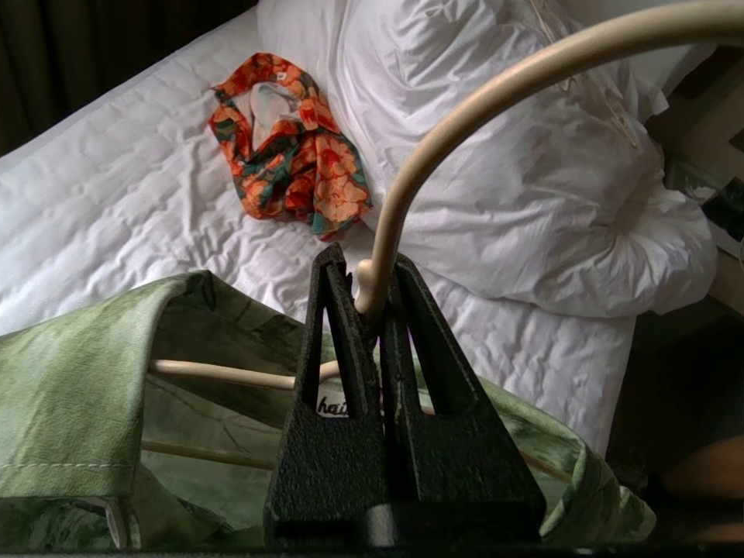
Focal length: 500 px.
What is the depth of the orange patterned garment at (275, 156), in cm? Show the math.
Physical size ≈ 22.2 cm
Edge pixels: (234, 180), (334, 122)
Size in the image = √((334 − 234)² + (180 − 122)²) = 116 px
Depth = focal length × physical size / size in the image = 500 × 22.2 / 116 = 95.7 cm
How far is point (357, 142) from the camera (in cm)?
95.0
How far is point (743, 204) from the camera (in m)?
1.446
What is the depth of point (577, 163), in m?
0.874
